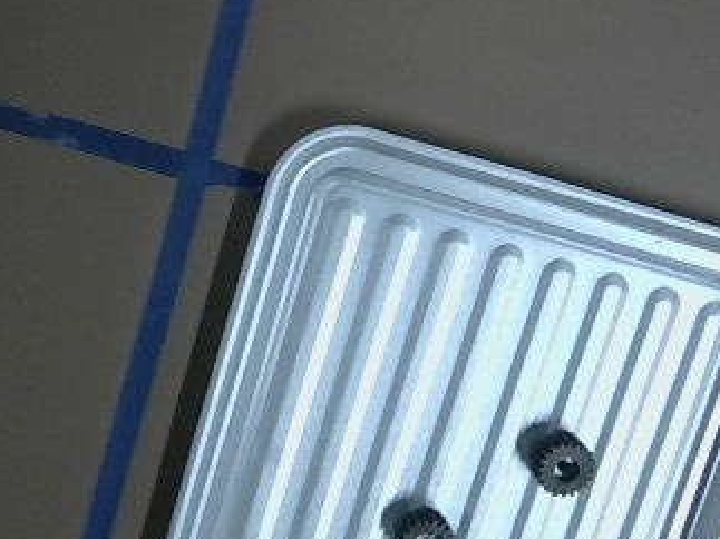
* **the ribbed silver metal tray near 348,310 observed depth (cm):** 36.8
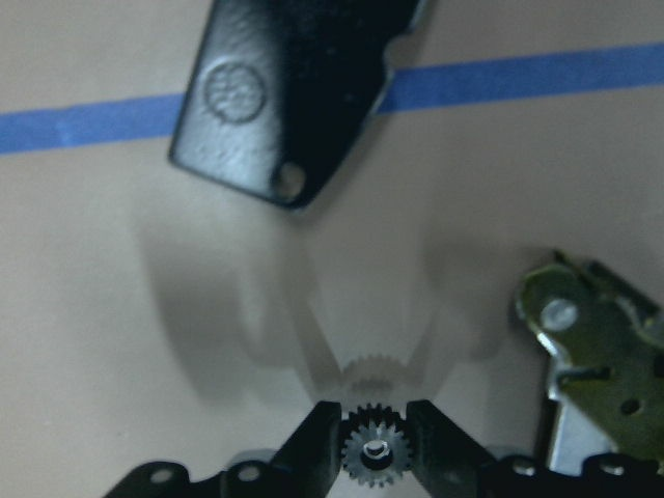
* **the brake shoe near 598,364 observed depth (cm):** 13.0
